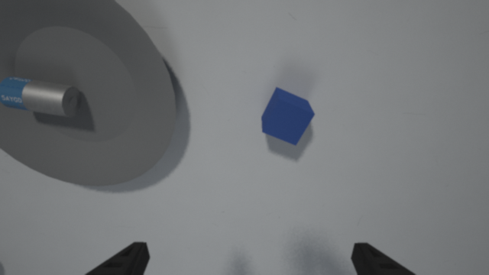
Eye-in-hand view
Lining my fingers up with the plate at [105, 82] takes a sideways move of 4.9 inches left.
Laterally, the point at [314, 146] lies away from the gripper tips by 2.5 inches right.
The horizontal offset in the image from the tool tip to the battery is 6.5 inches left.
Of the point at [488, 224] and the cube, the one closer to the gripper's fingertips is the cube.
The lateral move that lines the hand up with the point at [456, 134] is 7.5 inches right.
